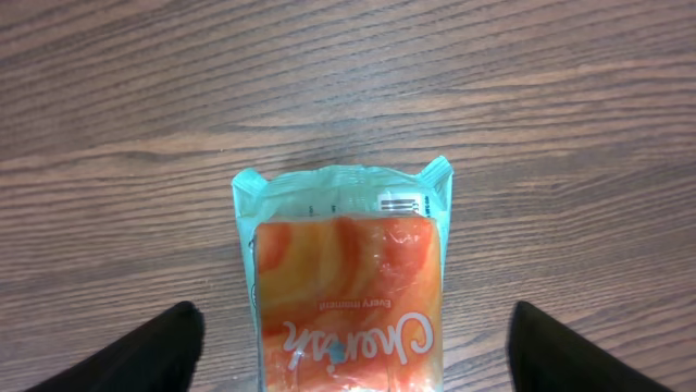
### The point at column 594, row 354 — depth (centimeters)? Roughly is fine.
From the lens, the point at column 594, row 354 is about 7 centimeters away.

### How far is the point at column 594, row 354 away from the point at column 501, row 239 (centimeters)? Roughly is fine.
The real-world distance between the point at column 594, row 354 and the point at column 501, row 239 is approximately 18 centimeters.

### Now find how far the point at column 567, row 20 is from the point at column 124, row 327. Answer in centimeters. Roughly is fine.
In the real scene, the point at column 124, row 327 and the point at column 567, row 20 are separated by 35 centimeters, point to point.

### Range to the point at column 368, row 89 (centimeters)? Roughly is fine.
The range from the camera to the point at column 368, row 89 is 22 centimeters.

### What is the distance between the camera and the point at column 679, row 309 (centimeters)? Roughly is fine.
The distance from the camera to the point at column 679, row 309 is 24 centimeters.

